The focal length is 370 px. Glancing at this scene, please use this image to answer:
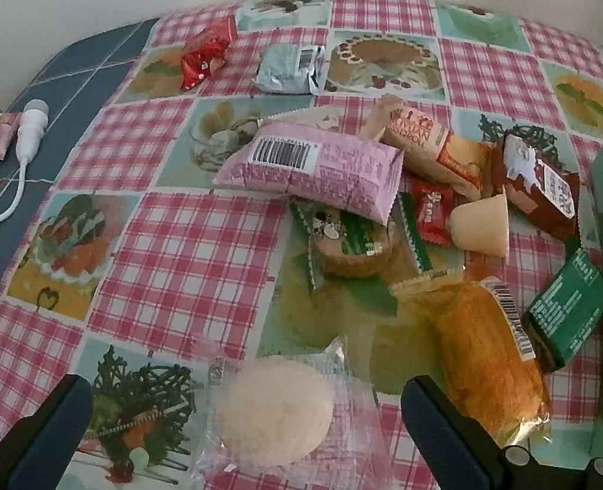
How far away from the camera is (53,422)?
0.212ft

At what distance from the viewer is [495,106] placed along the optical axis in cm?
28.3

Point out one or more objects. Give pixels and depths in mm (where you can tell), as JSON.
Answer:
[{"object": "orange bread roll", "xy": [487, 356], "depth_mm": 147}, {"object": "grey packet", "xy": [288, 68], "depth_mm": 300}, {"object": "jelly cup", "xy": [481, 225], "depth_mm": 193}, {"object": "brown packet", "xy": [538, 184], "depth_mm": 197}, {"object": "green packet", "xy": [568, 308]}, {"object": "pink packet", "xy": [315, 166], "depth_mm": 198}]

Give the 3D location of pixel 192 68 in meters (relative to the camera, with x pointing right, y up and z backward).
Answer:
(-0.106, 0.185, -0.334)

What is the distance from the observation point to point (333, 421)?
0.17 m

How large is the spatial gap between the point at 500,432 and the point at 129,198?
30.2 cm

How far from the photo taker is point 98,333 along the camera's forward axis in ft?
0.71

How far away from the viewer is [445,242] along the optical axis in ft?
0.70

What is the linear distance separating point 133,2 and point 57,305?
0.54m

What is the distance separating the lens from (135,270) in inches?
9.44

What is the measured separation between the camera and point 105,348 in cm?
21.0

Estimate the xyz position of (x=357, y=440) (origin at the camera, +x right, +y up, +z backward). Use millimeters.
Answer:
(32, -99, -168)

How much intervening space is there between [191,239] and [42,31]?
691 millimetres

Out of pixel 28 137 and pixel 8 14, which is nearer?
pixel 28 137

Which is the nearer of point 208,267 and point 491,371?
point 491,371

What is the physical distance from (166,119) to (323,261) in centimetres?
22.7

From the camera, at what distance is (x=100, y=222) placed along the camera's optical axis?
0.884 ft

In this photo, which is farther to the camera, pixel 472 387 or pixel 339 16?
pixel 339 16
